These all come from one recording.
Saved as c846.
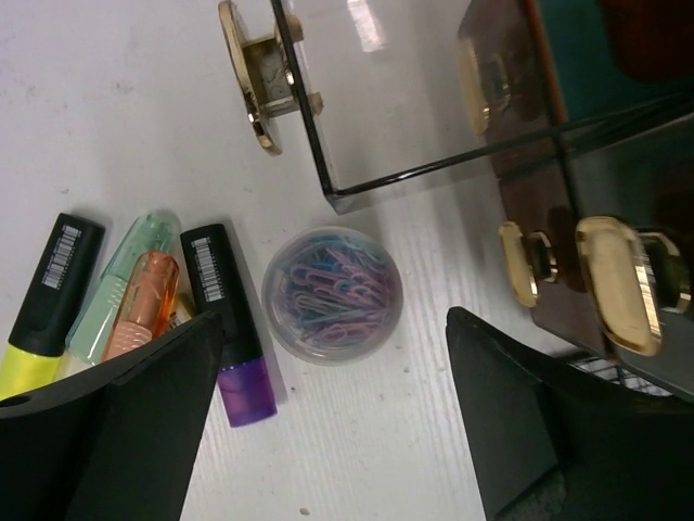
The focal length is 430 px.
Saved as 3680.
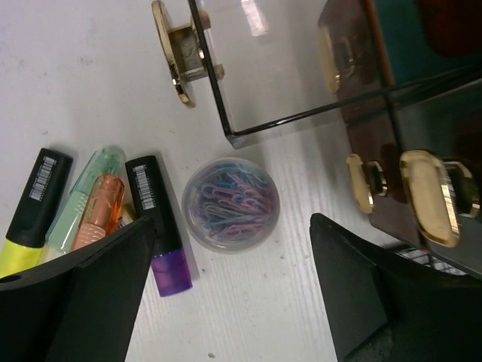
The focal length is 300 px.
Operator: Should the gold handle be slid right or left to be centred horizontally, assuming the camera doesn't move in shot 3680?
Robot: Left.
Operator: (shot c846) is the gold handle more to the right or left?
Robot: Right.
